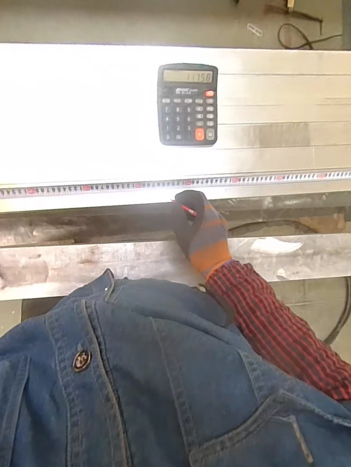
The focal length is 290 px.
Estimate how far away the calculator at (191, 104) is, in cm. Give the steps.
Endpoints: (186, 63), (186, 146)
Real size ~ 16.2 cm
Size in the image = 146 - 63 = 83 px
Depth = focal length * real size / size in the image = 290 * 16.2 / 83 = 56.6 cm
